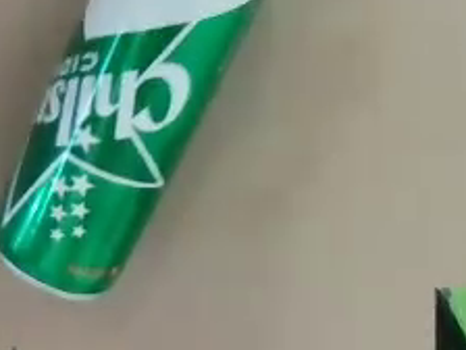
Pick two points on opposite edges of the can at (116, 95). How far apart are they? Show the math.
Actual size ≈ 4.9 cm
Endpoints: (60, 67), (192, 133)
Size in the image = √((192 − 60)² + (133 − 67)²) = 148 px
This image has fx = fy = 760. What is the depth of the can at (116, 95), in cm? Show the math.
Distance = focal length × actual size ÷ size in the image = 760 × 4.9 ÷ 148 = 25.2 cm
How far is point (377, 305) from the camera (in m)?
0.334
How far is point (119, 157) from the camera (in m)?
0.244
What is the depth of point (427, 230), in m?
0.323
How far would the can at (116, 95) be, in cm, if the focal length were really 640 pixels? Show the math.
Distance = focal length × actual size ÷ size in the image = 640 × 4.9 ÷ 148 = 21.2 cm
